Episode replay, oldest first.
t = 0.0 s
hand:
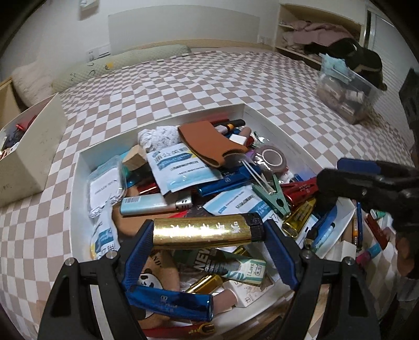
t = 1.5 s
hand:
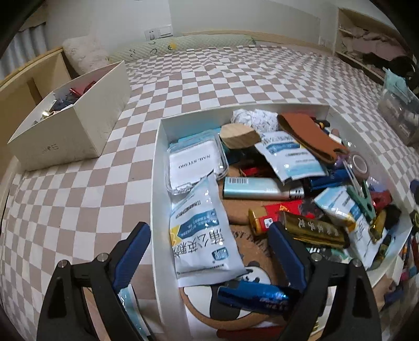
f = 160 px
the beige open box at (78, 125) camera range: 0.18 meters
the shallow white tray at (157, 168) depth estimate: 0.16 meters
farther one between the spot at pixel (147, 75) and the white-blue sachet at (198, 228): the spot at pixel (147, 75)
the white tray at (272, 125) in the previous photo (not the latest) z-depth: 0.24 meters
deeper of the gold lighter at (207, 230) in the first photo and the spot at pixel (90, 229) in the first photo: the spot at pixel (90, 229) in the first photo
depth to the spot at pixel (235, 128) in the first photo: 0.27 meters
